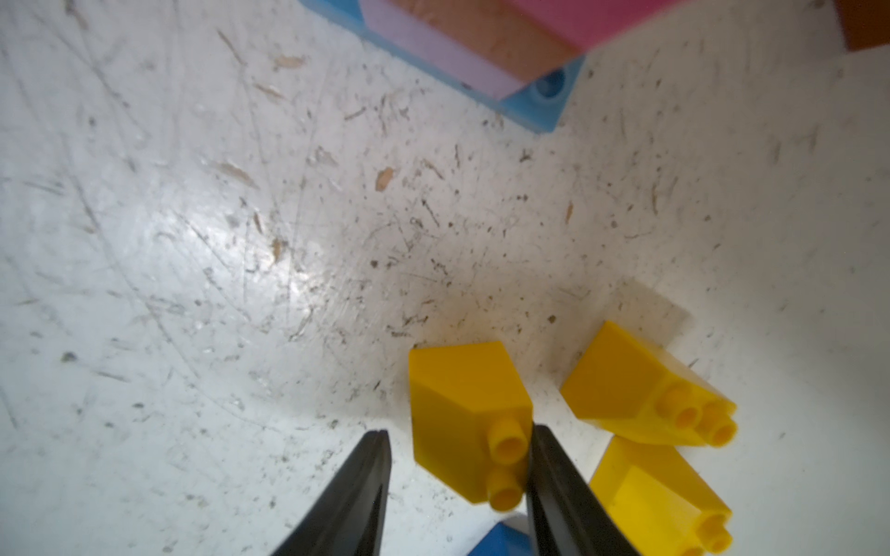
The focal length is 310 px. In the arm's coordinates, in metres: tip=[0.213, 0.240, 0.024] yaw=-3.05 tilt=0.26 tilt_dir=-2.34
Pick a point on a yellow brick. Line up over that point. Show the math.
Yellow brick: at (461, 409)
Where the gripper would land: (452, 449)
Gap right in the image ≈ -0.001 m
Gap up in the image ≈ 0.024 m
Image right, in the arm's axes = (cos(yaw), sin(yaw)) = (cos(-3.05), sin(-3.05)) = (-0.996, -0.091)
Image up, in the arm's axes = (-sin(yaw), cos(yaw)) = (0.091, -0.996)
Move = gap right × image right + gap up × image up = -0.001 × (-0.996, -0.091) + 0.024 × (0.091, -0.996) = (0.003, -0.024) m
New position = tip + move = (0.213, 0.240) + (0.003, -0.024) = (0.216, 0.216) m
Distance to move = √(0.003² + (-0.024)²) = 0.024 m
Lined up already (within 0.02 m)? 0.024 ≥ 0.02, so no
